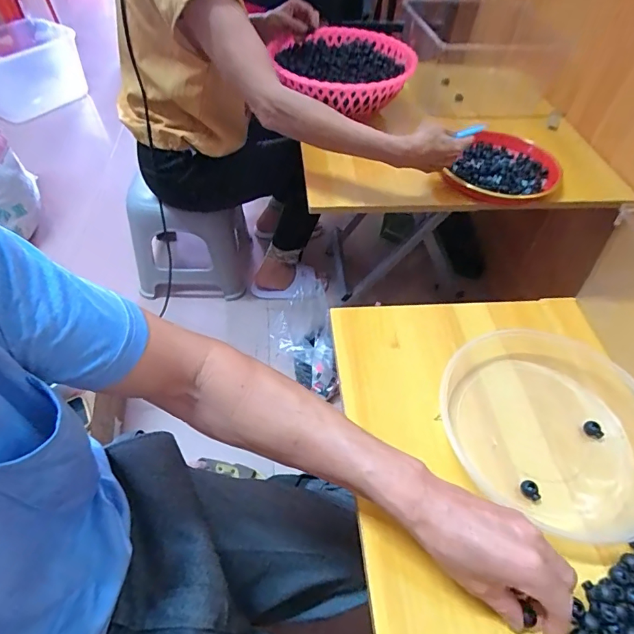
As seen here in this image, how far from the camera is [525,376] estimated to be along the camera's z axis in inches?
20.59

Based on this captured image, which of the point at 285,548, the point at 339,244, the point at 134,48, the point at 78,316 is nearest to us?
the point at 78,316

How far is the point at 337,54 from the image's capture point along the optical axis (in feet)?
3.30

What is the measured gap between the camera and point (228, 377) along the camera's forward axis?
0.36 meters

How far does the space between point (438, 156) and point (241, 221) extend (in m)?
0.84

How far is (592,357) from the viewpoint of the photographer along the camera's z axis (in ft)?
1.68

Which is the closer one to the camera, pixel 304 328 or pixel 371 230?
pixel 304 328

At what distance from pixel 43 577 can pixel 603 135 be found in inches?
51.49

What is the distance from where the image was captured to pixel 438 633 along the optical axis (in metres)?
0.36

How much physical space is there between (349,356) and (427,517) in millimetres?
225

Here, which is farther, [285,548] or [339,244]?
[339,244]

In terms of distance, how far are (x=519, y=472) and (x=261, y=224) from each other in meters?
1.15

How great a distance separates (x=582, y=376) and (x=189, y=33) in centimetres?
79.9

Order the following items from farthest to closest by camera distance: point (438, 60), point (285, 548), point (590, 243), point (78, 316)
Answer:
point (438, 60) > point (590, 243) > point (285, 548) > point (78, 316)

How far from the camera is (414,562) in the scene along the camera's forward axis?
0.39 m

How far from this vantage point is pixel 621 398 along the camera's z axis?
508 millimetres

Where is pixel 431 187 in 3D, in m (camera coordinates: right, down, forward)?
(0.211, -0.239, 0.796)

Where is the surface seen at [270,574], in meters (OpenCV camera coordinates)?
(-0.056, 0.309, 0.503)

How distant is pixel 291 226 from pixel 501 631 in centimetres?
117.2

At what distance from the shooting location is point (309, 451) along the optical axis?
0.36 meters

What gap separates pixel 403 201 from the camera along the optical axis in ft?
2.46

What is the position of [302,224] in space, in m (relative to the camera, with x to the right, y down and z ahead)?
(-0.046, -0.290, 1.329)

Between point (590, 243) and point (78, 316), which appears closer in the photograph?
point (78, 316)
